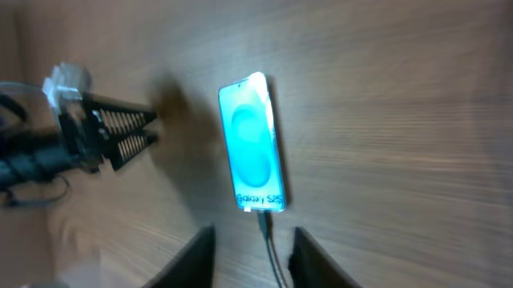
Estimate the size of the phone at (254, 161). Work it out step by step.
True span ~ 15.0 cm
Opposite edges: (240, 80), (263, 210)
Apparent span = sqrt((263 - 240)**2 + (210 - 80)**2) = 132 px
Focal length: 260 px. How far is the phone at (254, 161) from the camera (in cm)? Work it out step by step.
Depth = focal length * true span / apparent span = 260 * 15.0 / 132 = 29.5 cm
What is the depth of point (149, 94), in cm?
39.9
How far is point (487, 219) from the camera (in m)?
0.194
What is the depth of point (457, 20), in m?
0.190
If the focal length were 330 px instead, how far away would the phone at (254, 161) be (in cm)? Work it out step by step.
Depth = focal length * true span / apparent span = 330 * 15.0 / 132 = 37.5 cm
